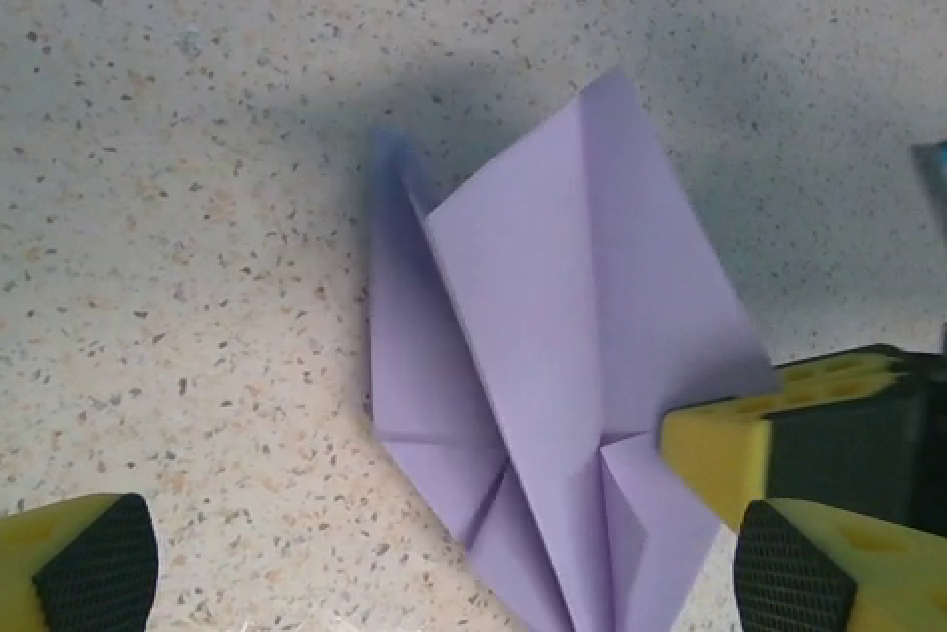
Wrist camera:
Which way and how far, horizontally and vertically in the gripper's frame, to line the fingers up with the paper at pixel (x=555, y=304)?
right: 3.1 centimeters and down: 3.8 centimeters
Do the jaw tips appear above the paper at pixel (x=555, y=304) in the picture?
no
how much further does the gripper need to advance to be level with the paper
around 11.9 centimeters
